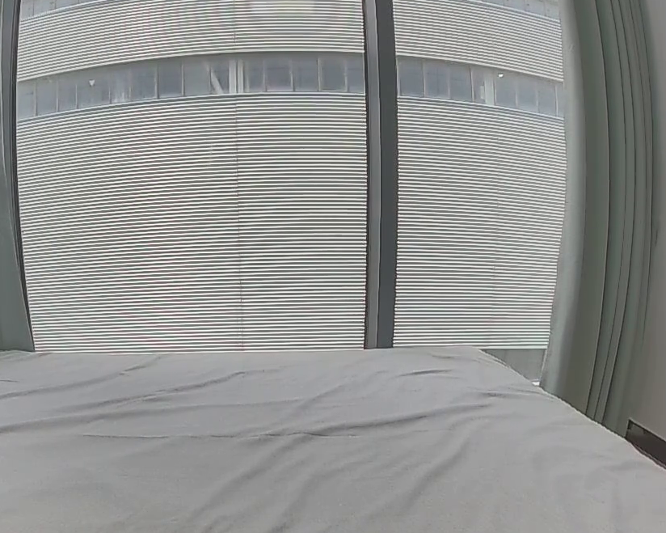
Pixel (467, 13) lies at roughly 1.58 metres from the camera.
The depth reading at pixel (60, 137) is 1.42 metres.
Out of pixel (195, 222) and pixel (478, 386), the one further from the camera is pixel (195, 222).
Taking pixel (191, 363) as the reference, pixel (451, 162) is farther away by 0.31 metres.
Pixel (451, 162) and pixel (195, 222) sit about 0.97 metres from each other.
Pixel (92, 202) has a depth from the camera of 1.45 metres.
